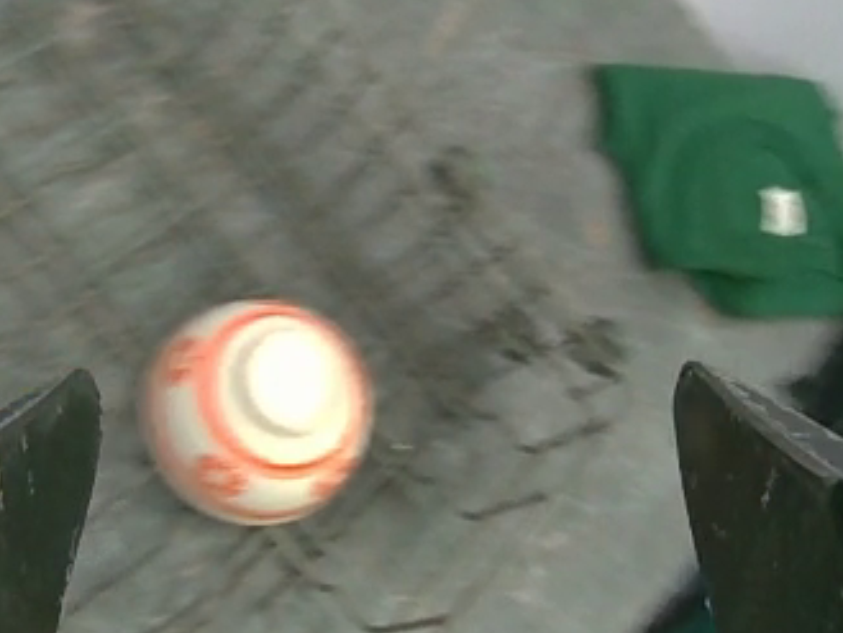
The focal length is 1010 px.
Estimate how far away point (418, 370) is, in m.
0.579
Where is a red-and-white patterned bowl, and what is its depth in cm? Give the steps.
Location: (260, 390)
Edges: (144, 413), (370, 413)
Apparent size = 370 - 144 = 226 px
True size ≈ 10.8 cm
Depth = focal length * true size / apparent size = 1010 * 10.8 / 226 = 48.3 cm
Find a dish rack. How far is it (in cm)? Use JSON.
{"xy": [37, 108], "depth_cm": 52.9}
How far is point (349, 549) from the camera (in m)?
0.516
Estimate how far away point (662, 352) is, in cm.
68.0
